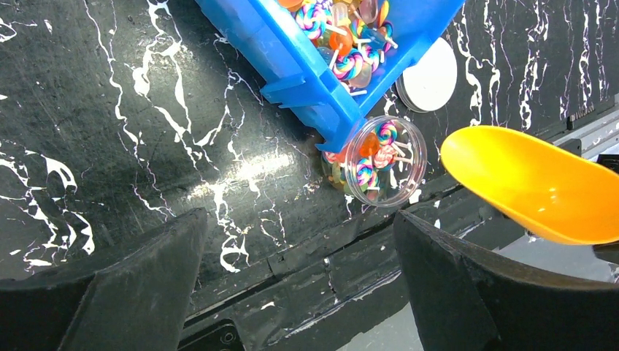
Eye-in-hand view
How far should the end effector advance along its axis to be level with the jar seen at (377,171)? Tell me briefly.
It's 13.5 cm.
Q: lateral offset of the blue bin seen at (290,85) from the end effector's fingertips. Tell me briefly.
That's 0.6 cm to the left.
Left or right: which way must the jaws travel to line up with the scoop seen at (553,190)? Tell me briefly.
Right, I think.
Lateral offset direction of the white round lid seen at (428,78) relative to the TCP: left or right? Tell me briefly.
Right, no doubt.
